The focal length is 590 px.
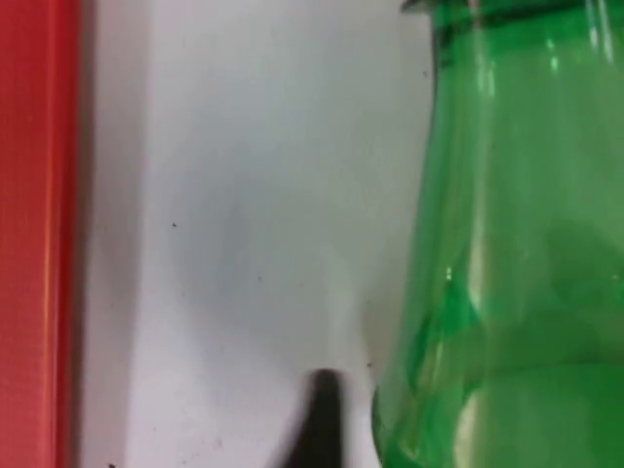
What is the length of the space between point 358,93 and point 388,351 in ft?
0.178

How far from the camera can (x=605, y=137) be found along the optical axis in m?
0.112

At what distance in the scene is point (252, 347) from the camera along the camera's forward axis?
0.130 metres

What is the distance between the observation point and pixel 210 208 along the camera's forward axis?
123 millimetres

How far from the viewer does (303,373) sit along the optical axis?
0.130 metres

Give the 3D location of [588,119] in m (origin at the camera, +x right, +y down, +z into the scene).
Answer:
(0.052, -0.025, 0.112)

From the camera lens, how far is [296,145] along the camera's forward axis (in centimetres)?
11.8

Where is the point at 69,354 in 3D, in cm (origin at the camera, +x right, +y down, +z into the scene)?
(-5.5, 2.4, 13.7)

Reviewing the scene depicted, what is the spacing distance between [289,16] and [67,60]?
4.5cm

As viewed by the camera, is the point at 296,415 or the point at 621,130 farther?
the point at 296,415

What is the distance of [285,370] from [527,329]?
51mm

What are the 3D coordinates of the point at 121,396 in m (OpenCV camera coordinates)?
(-0.043, 0.033, 0.137)

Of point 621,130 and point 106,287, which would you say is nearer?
point 621,130

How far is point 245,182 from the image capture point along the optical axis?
0.121 m

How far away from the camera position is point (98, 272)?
0.131m

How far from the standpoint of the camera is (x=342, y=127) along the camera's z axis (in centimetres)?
11.6

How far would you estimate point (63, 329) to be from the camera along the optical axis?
13.5 cm

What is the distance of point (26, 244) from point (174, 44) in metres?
0.054

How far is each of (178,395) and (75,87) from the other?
0.070 m
